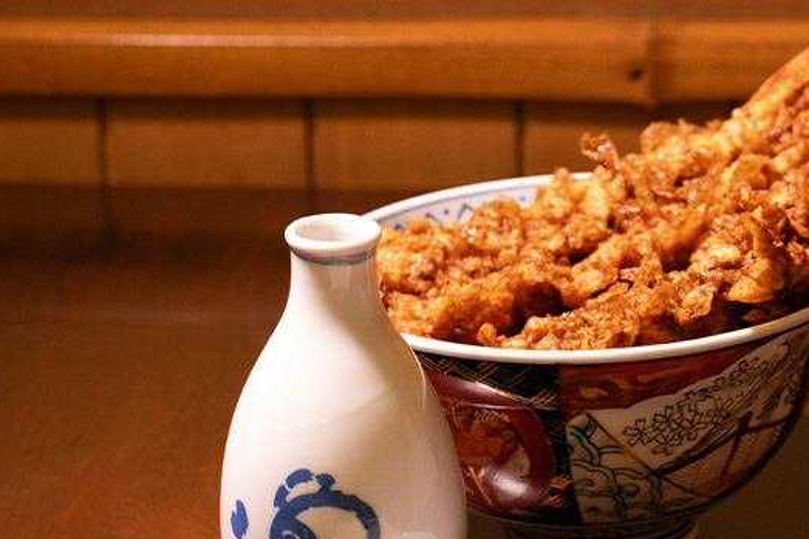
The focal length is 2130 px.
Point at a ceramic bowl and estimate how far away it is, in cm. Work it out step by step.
Position in the image: (619, 417)
Edge pixels: (447, 417), (795, 417)
Size in pixels = 795 - 447 = 348 px
Actual size ≈ 10.5 cm
Distance = focal length × actual size / size in pixels = 2130 × 10.5 / 348 = 64.3 cm
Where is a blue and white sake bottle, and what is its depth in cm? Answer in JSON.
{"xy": [336, 484], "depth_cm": 57.2}
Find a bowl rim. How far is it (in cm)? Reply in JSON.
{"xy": [616, 353], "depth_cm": 61.0}
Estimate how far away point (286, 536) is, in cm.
57.6
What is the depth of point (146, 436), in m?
0.80
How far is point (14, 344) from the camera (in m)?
0.89
